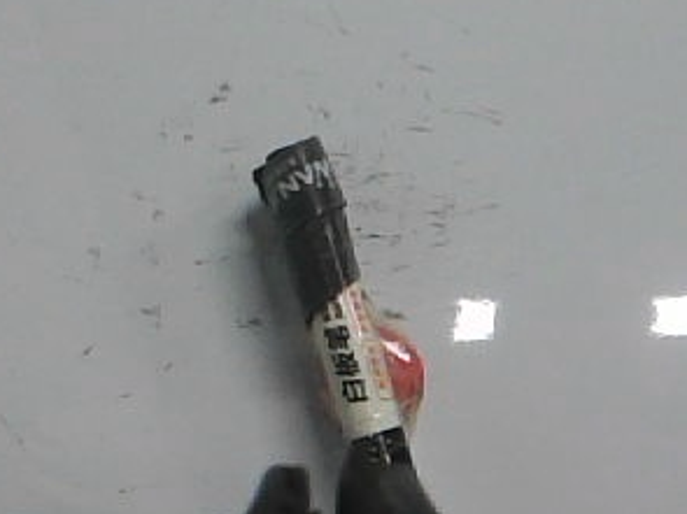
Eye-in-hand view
**Question:** Which is closer: the black marker at pixel x=338, y=305, point x=632, y=177?
**Answer:** black marker at pixel x=338, y=305

**Question:** Give an estimate of the distance between point x=245, y=8 and the black marker at pixel x=338, y=305. Measure in centimeters.
**Answer:** 10.4

**Question:** How much distance separates the camera from point x=159, y=303? Measure in centimeters.
**Answer:** 32.3

**Question:** Less than 44 cm between the lens and point x=220, y=170?
**Answer:** Yes.

**Question:** What's the distance to point x=245, y=8 from the camera position? Measure in centimeters.
**Answer:** 33.3

**Question:** Along the viewing direction, how far away is point x=592, y=159? Measure in centimeters.
**Answer:** 32.5

**Question:** What's the range from the camera to point x=390, y=210? Measure in centimeters.
**Answer:** 32.4

**Question:** Point x=632, y=177 and point x=159, y=303: distance? Measure in centimeters.
**Answer:** 13.8

